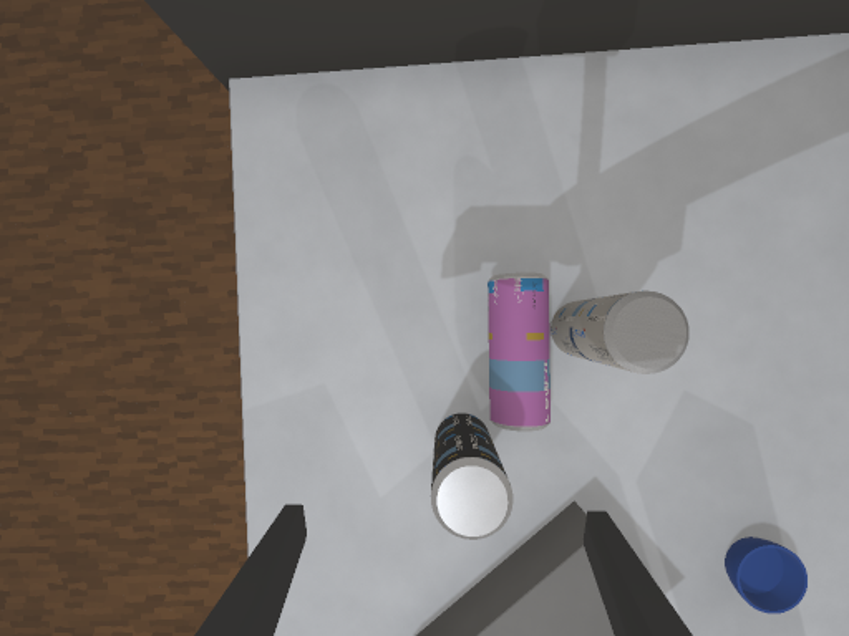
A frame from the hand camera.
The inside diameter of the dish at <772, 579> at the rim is 0.055 meters.
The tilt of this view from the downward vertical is 3°.
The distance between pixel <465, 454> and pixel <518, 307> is 0.132 meters.
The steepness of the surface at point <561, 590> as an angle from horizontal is 0°.
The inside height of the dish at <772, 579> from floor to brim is 0.018 meters.
